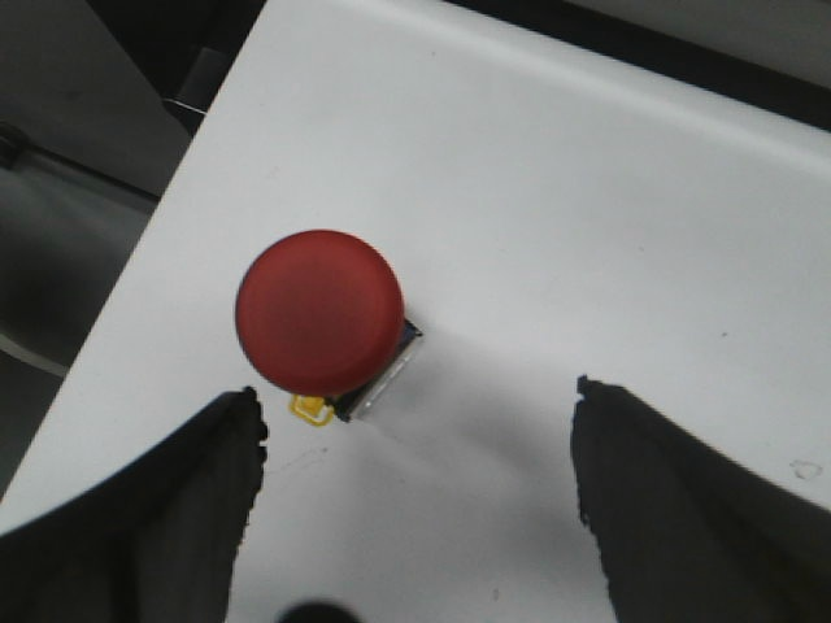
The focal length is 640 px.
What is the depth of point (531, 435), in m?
0.207
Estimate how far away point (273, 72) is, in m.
0.243
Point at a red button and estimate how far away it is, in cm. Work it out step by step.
Position in the image: (318, 313)
Opposite edges: (263, 377), (390, 266)
Apparent size = sqrt((390 - 263)**2 + (377 - 266)**2) = 169 px
Actual size ~ 3.7 cm
Distance = focal length * actual size / apparent size = 640 * 3.7 / 169 = 14.0 cm
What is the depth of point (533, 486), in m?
0.203
